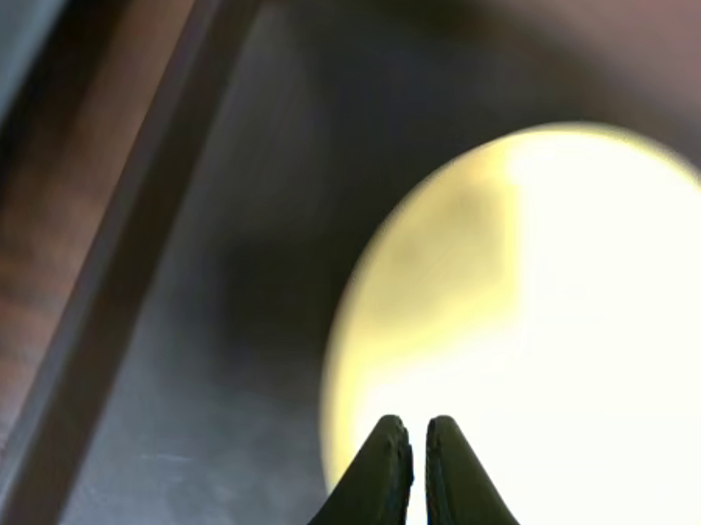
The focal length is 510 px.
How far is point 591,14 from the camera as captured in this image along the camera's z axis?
220 mm

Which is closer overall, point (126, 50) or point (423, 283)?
point (126, 50)

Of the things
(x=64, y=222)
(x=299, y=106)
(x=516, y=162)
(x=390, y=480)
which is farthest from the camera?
(x=516, y=162)

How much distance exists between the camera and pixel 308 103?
0.178 metres

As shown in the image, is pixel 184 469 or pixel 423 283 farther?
pixel 423 283

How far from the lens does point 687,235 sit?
20.6 centimetres

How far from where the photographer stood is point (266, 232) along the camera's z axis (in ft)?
0.560

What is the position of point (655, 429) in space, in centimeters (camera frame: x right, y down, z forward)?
(13.2, 7.3, 20.3)

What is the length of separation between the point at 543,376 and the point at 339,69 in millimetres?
142

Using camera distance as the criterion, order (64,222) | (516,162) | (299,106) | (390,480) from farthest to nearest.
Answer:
1. (516,162)
2. (299,106)
3. (64,222)
4. (390,480)

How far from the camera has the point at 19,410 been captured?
0.148 metres

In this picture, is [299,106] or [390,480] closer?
[390,480]

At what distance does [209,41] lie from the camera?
0.170m

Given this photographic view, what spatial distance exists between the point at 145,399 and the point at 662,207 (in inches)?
8.36

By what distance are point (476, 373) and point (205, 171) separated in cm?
12.0

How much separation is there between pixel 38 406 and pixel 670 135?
0.887 ft

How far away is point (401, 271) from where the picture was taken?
0.184m

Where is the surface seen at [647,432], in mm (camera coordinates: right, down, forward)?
(127, 73, 202)

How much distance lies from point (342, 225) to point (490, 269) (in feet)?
0.205

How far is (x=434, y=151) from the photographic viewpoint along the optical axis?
19.0 centimetres

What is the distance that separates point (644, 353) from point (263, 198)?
0.558 ft

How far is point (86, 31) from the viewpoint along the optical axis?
0.160 metres

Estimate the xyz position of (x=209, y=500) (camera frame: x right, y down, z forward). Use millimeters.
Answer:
(-43, 73, 159)
